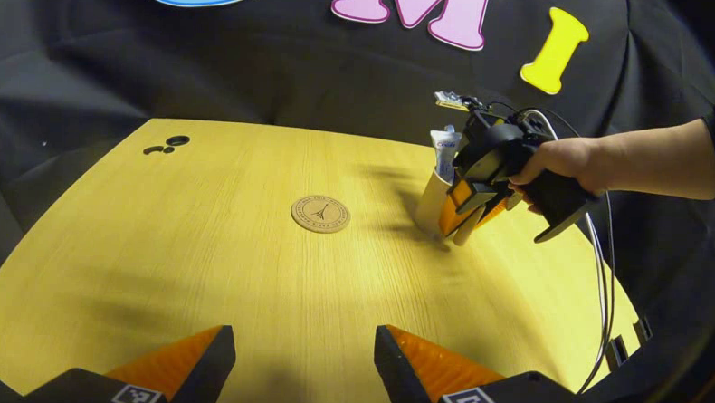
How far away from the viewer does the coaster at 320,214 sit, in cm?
around 44.2cm
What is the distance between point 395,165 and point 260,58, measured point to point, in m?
around 0.397m
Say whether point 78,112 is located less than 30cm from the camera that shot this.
no
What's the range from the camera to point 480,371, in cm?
around 9.6cm
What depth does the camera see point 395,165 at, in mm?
around 644mm
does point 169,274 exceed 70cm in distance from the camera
no
